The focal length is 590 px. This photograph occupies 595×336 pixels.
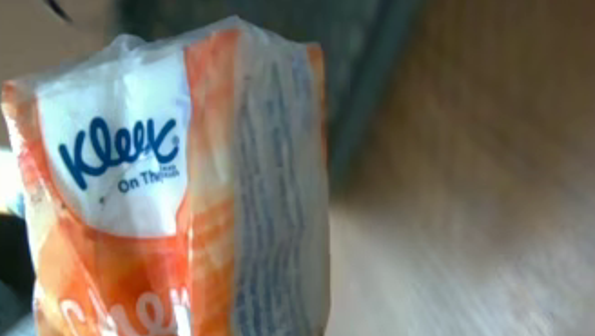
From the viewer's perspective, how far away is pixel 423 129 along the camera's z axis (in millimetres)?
508

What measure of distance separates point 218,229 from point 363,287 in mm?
476

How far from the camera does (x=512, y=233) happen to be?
0.40m

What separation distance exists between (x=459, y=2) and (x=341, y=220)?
23.3 cm

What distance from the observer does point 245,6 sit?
53.6cm

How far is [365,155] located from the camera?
59.0cm

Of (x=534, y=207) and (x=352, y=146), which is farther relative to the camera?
(x=352, y=146)

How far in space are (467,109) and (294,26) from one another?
0.18 metres

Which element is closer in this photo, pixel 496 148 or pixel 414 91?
pixel 496 148

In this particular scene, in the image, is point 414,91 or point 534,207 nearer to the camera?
point 534,207

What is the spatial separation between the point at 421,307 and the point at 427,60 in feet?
0.68

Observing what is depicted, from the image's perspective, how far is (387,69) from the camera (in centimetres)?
57.9

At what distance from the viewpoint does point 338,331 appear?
0.58m

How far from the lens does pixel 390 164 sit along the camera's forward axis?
0.55 metres

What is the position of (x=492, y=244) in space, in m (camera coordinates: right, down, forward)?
(0.130, 0.052, 0.411)

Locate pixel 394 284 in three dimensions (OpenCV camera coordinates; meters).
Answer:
(0.081, 0.099, 0.505)

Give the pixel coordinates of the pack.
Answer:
(171, 240)

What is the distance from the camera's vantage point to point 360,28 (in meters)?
0.58
